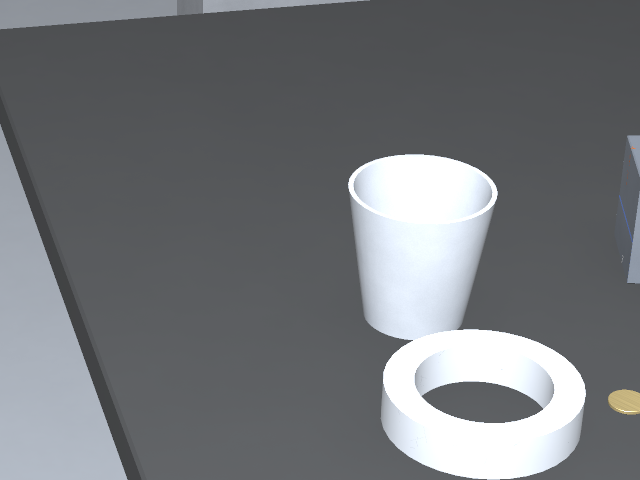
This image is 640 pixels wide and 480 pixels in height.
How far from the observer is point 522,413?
1076mm

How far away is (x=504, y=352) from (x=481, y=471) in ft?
0.305

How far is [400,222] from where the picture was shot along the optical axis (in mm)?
1088

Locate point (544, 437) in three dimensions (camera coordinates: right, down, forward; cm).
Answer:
(11.7, 10.3, 101.8)

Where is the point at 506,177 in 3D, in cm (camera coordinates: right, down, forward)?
(12.6, -4.2, 132.4)

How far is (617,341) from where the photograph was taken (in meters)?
1.146

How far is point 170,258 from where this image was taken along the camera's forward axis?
3.968 ft

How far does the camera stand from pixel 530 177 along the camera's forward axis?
4.348ft

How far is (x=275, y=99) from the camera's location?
141.7 centimetres

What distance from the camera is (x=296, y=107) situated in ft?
4.615

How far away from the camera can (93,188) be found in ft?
4.218

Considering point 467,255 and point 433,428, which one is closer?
point 433,428

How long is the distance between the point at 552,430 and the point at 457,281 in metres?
0.132

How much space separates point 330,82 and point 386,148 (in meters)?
0.113

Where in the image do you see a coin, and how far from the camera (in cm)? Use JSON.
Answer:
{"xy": [625, 401], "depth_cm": 108.7}

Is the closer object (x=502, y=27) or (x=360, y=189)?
(x=360, y=189)

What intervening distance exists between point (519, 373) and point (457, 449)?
92 mm

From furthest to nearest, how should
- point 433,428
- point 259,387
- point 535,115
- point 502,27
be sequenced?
point 502,27 > point 535,115 > point 259,387 > point 433,428
